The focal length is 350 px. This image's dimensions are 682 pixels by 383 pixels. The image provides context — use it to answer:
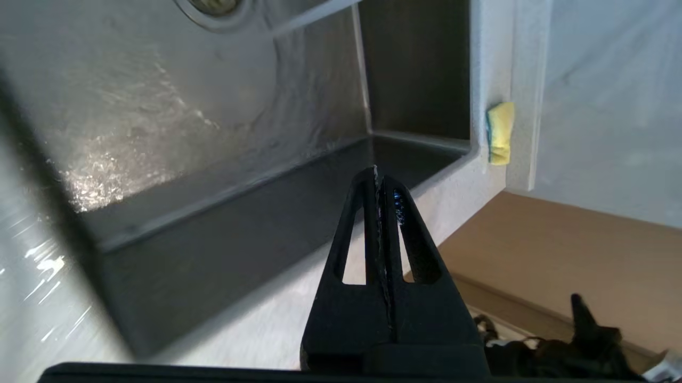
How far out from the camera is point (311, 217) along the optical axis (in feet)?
1.45

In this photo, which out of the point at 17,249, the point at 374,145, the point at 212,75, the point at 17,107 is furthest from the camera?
the point at 374,145

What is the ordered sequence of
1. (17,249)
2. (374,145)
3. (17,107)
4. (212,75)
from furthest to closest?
(374,145)
(212,75)
(17,107)
(17,249)

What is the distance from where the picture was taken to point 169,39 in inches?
16.80

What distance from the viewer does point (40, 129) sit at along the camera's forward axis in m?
0.35

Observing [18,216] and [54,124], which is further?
[54,124]

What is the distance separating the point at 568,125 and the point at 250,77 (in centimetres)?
50.3

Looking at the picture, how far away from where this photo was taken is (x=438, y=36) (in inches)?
19.92

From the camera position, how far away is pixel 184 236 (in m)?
0.42

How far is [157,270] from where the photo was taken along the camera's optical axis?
0.37 m

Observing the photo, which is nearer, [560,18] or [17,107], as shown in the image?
[17,107]

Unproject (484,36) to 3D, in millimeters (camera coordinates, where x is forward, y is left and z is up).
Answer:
(522, -214, 237)

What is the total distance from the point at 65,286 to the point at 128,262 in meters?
0.20

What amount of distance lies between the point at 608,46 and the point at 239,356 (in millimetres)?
602

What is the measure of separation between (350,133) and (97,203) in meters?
0.43

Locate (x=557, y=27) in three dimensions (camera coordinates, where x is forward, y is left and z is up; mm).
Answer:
(509, -318, 245)

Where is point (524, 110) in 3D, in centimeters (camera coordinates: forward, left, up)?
(58.5, -30.9, 14.0)

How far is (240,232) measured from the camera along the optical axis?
0.42 metres

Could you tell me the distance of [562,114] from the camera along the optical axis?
1.801 ft

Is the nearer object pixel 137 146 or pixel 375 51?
pixel 137 146

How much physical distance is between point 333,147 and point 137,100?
1.075 ft

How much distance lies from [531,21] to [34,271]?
64.6 centimetres

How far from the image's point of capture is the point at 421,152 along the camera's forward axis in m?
0.58
